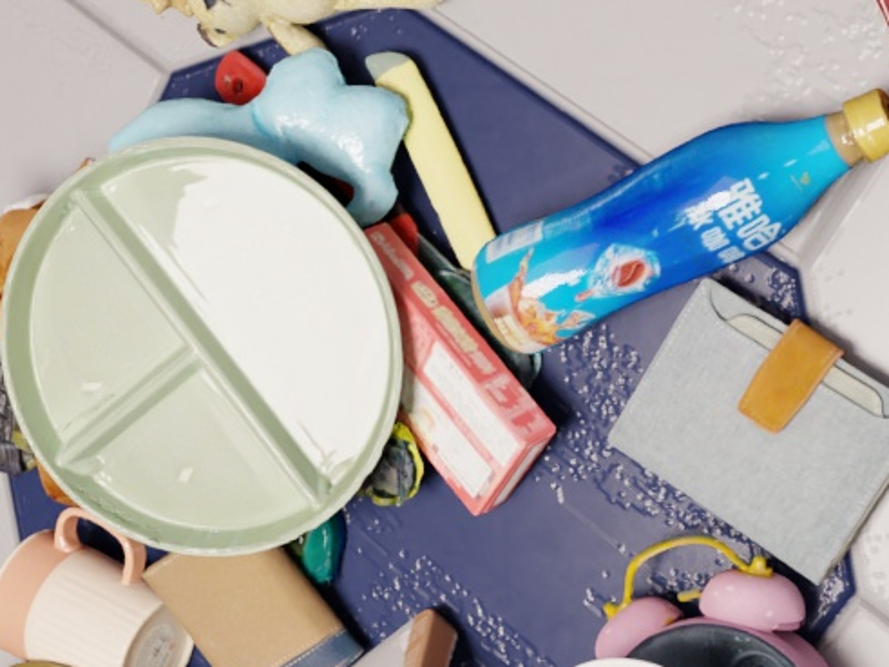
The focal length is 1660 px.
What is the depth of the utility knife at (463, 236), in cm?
90.5
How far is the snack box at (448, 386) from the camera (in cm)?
90.4
